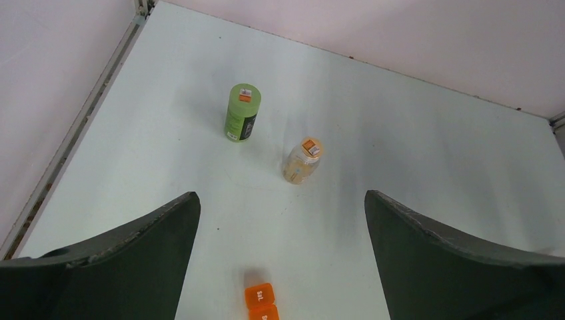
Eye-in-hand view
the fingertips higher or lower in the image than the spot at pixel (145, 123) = lower
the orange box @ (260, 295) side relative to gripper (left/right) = left
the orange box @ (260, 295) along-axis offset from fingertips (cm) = 3.2
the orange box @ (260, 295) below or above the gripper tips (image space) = below
